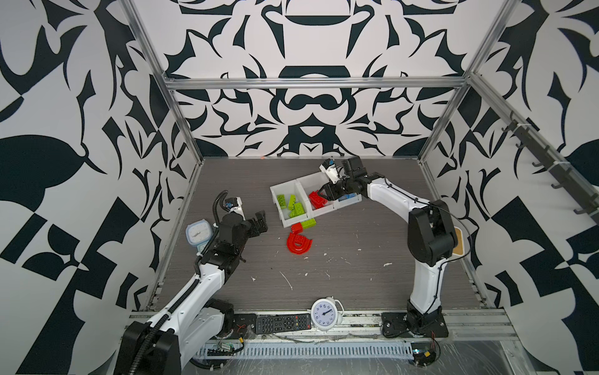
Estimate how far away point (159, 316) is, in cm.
44.1
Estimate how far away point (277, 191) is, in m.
1.012
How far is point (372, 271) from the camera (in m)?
0.876
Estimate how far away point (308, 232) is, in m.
0.973
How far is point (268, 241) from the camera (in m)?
0.942
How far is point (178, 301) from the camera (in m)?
0.474
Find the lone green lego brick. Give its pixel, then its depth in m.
(281, 197), 1.044 m
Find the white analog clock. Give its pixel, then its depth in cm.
(326, 313), 75.7 cm
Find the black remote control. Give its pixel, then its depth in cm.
(264, 324), 74.2 cm
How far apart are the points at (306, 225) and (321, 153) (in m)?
0.455
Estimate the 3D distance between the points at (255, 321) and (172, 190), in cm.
64.4
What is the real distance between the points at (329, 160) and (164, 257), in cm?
76.1
